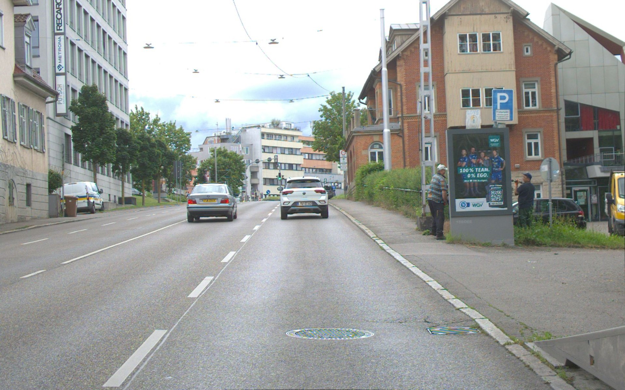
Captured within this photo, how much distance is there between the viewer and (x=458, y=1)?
7082 cm

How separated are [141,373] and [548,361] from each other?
3.33 meters

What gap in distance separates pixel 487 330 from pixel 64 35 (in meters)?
66.7

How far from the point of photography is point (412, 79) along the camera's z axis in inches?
2863

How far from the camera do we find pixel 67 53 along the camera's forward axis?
74.3m

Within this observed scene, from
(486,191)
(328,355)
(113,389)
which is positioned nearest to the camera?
(113,389)

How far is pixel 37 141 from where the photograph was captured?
49.6 metres

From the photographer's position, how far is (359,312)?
12651mm

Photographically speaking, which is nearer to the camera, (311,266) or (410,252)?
(311,266)

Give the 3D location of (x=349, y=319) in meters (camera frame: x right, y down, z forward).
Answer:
(0.42, 1.38, 12.04)

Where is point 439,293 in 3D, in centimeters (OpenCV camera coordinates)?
(170, 135, 1469)

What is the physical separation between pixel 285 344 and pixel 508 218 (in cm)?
1535

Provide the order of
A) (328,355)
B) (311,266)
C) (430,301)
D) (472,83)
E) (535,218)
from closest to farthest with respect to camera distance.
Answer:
(328,355) < (430,301) < (311,266) < (535,218) < (472,83)

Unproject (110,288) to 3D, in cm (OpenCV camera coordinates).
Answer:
(-279, 135, 1555)

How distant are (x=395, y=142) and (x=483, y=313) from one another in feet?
154

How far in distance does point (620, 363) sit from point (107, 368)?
3.98 meters

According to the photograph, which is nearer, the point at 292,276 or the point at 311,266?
the point at 292,276

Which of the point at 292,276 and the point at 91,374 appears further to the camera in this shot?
the point at 292,276

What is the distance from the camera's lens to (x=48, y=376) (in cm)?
859

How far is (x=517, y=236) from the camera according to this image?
81.2 feet

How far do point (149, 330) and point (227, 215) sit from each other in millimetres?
28163

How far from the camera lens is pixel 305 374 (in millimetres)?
8676

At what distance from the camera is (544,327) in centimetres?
1120
